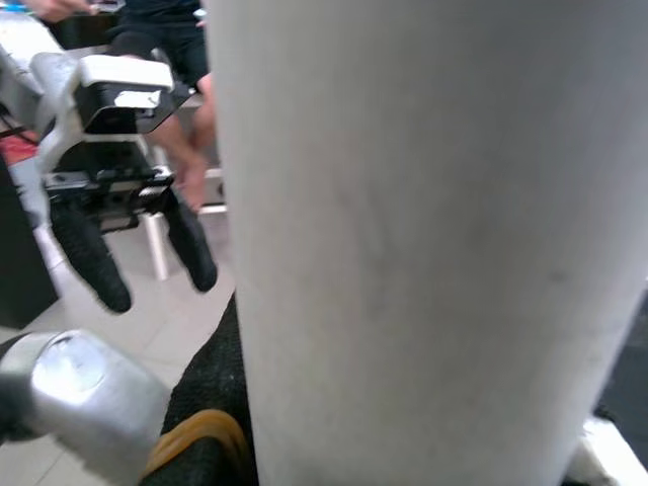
Can you estimate how far the spot at x=100, y=384 is from the spot at x=588, y=437? (Unit: m)
0.346
The spot at x=588, y=437: less than 0.11 meters from camera? (Y/N)
Y.
I'd like to know which is nearer the camera: the spot at x=100, y=384 or the spot at x=493, y=336.
spot at x=493, y=336
Could you estimate how far the spot at x=543, y=207 is from the camera? (Unit: m)
0.046
